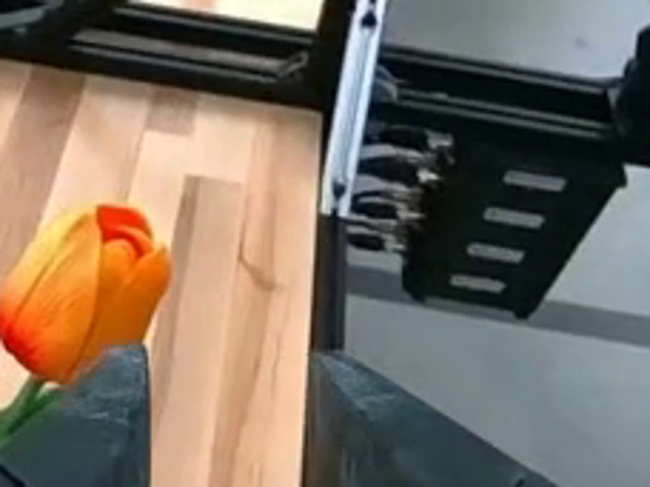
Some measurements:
The distance from the camera to point [69, 249] comes out to 0.190 m.
The z-distance from the camera to the orange tulip seen at [89, 289] is 0.190 m.
The orange tulip seen at [89, 289] and point [69, 249] sit about 0.009 m from each other.
The segment joining point [540, 271] and point [426, 86] has a length of 0.196 m.
Measured point to point, point [511, 431] and point [394, 365] are 0.229 m apart.
Point [426, 86] has a depth from the camera of 0.775 m.
Point [540, 351] lies at roughly 1.857 m from the camera.
